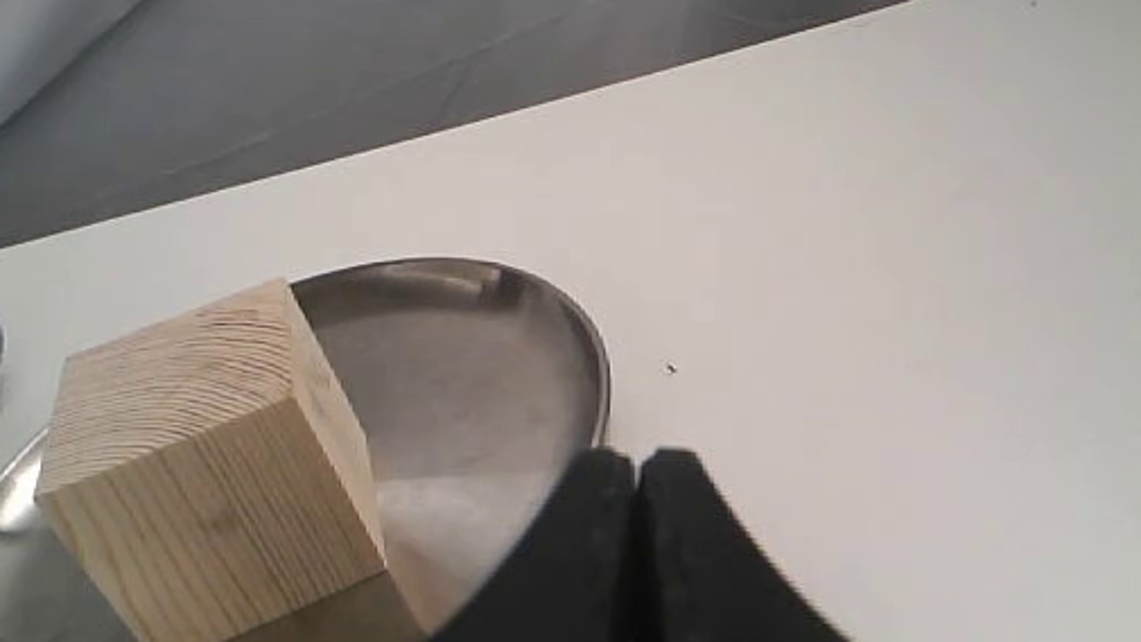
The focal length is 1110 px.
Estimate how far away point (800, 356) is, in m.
0.427
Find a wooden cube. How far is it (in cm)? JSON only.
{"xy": [204, 489], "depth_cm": 34.8}
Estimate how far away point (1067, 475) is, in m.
0.349
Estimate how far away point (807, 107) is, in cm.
59.2
